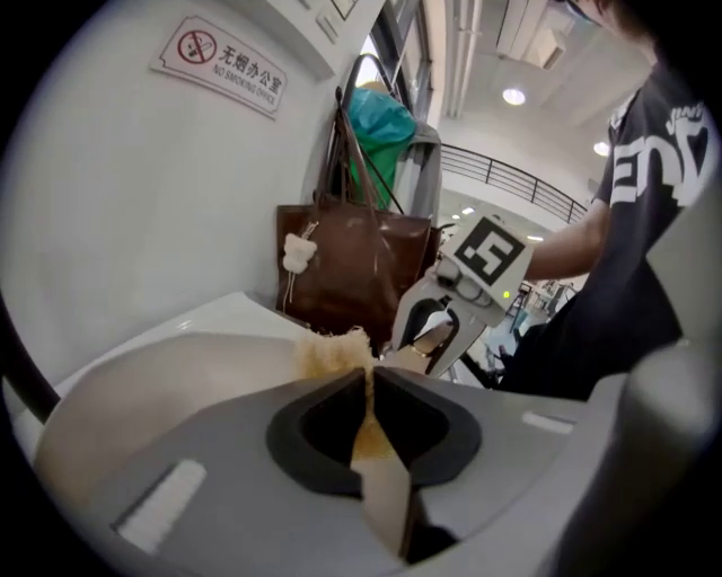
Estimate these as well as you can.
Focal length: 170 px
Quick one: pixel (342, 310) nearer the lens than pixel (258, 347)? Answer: No
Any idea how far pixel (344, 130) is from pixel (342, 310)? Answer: 0.434 meters
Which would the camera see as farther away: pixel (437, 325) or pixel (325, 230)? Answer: Pixel (325, 230)
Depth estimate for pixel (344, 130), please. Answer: 0.322 meters
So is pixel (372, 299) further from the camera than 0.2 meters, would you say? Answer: Yes
